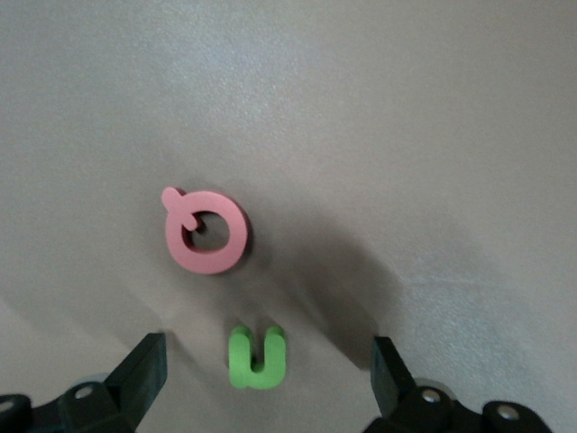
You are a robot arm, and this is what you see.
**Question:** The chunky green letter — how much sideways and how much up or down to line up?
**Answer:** 3 millimetres to the left, then 1 millimetre down

